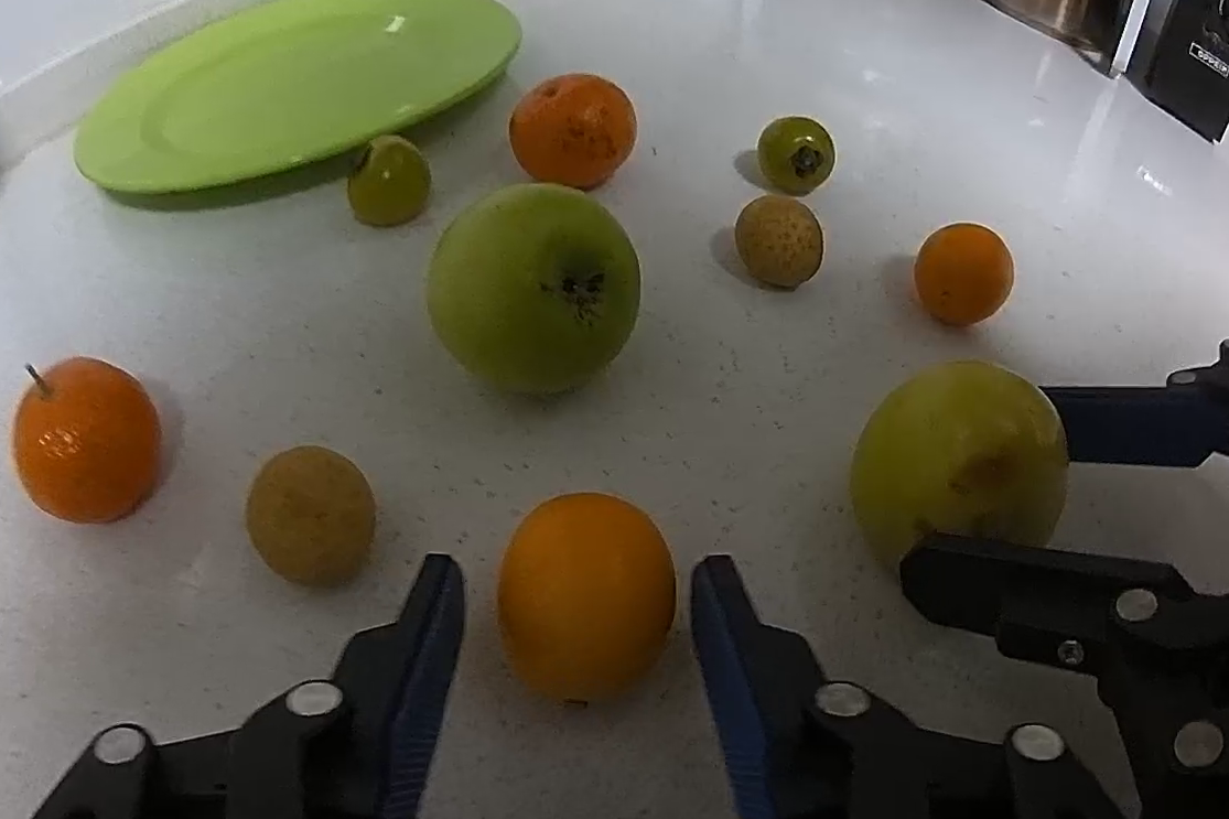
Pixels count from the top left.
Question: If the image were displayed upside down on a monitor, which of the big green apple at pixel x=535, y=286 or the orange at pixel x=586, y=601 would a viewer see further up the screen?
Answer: The orange

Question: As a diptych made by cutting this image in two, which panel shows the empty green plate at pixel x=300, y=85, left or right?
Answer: Left

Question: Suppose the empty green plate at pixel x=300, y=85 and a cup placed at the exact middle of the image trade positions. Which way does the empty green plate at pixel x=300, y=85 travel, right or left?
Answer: Right

